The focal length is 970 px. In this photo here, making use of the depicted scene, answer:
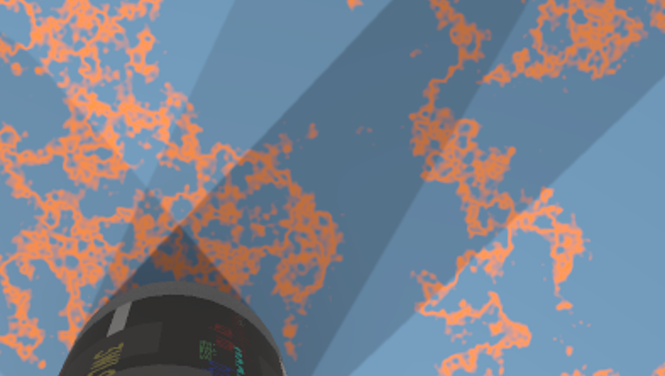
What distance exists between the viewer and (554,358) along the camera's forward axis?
0.868ft

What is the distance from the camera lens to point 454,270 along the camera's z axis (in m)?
0.258

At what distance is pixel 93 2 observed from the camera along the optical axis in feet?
0.777

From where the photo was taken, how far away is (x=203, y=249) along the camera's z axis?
0.249 m

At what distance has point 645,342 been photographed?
26.7 cm

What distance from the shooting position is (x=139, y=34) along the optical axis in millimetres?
239

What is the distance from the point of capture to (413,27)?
248mm

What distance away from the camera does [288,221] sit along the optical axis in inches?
9.87

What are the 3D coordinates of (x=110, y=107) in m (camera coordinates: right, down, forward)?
(-0.056, -0.020, 0.241)

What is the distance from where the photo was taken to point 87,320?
0.247 metres
